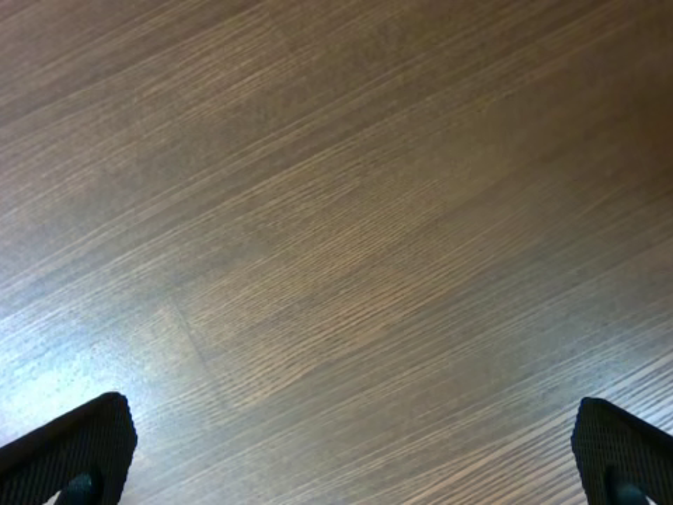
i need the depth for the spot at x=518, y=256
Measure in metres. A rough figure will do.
0.33 metres, roughly.

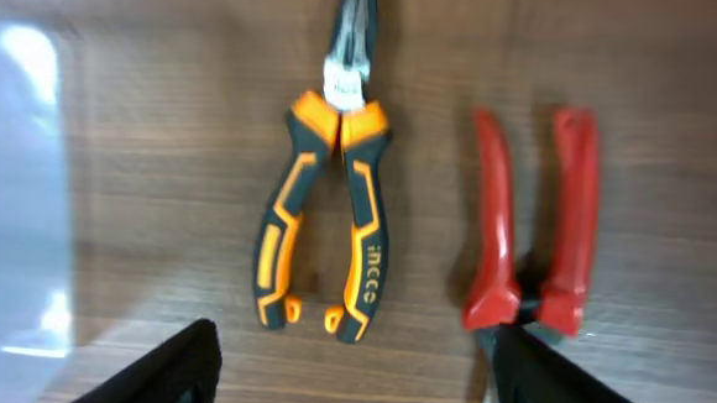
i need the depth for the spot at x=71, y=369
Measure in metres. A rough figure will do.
0.21 metres, roughly.

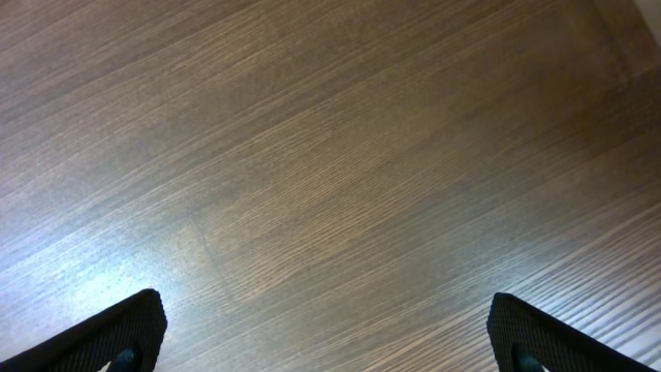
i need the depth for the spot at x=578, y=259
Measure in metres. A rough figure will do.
0.33 metres, roughly.

